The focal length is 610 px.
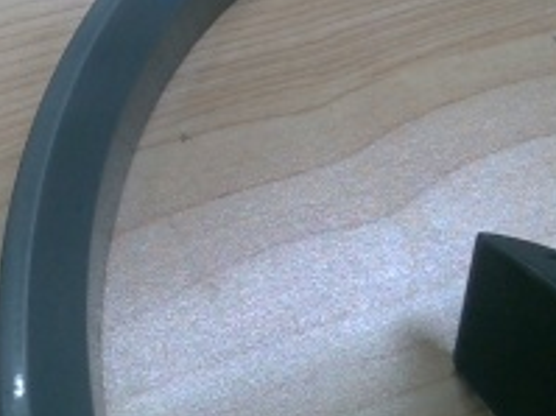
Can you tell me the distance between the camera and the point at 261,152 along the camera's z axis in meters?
0.124

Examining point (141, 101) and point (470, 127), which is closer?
point (141, 101)

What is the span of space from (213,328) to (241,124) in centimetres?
4.4

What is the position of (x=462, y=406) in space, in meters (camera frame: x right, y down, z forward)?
(0.030, 0.033, 0.106)

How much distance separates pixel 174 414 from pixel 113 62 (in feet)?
0.189

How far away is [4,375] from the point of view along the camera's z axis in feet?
0.213

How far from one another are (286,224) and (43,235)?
0.171 ft

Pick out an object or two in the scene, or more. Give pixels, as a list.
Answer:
- grey ring (57,311)

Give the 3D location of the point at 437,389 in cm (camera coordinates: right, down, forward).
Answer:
(2.6, 3.0, 10.7)

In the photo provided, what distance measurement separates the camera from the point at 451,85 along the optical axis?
0.463ft

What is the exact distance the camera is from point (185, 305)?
4.13 inches

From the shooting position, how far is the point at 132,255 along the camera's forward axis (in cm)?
10.8

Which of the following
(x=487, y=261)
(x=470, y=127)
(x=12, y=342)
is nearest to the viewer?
(x=12, y=342)

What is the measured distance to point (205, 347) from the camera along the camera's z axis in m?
0.102

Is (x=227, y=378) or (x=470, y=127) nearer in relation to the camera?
(x=227, y=378)

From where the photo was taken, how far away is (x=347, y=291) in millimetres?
112

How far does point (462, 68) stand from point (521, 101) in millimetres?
14

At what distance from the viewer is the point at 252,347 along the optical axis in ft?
0.341
